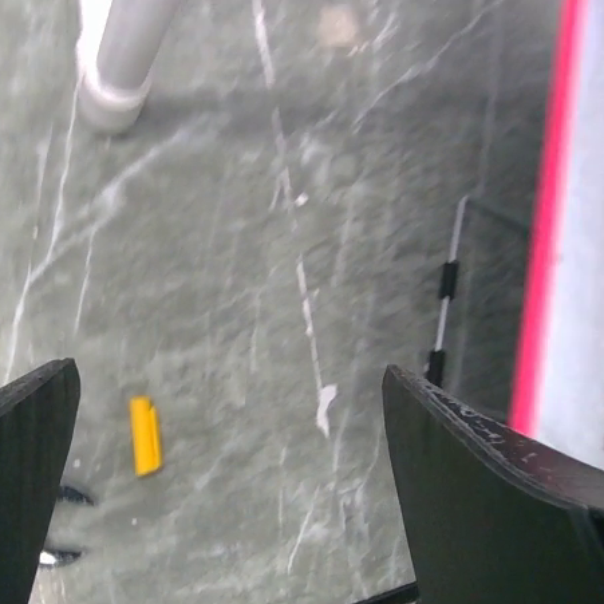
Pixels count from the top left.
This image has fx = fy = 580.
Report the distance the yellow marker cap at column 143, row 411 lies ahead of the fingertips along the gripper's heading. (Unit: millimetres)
74
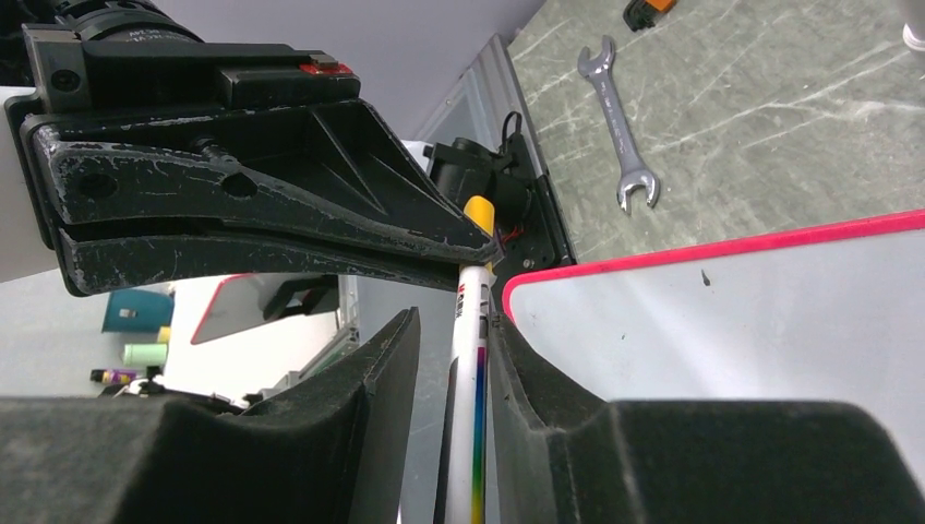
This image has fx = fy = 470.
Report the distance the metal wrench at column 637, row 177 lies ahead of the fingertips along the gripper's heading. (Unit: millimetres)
275
